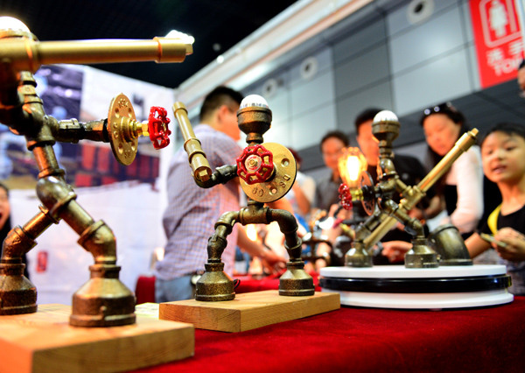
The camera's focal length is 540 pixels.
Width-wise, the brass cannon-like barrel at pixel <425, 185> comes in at 2.6 centimetres.
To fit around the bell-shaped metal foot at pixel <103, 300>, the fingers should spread 7.7 centimetres.
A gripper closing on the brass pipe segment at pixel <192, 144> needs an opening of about 2.9 centimetres.
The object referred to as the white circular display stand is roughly 35.9 centimetres long.
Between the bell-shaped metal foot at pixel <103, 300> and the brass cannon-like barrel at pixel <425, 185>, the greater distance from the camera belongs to the brass cannon-like barrel.
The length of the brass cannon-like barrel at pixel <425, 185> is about 37.8 centimetres.
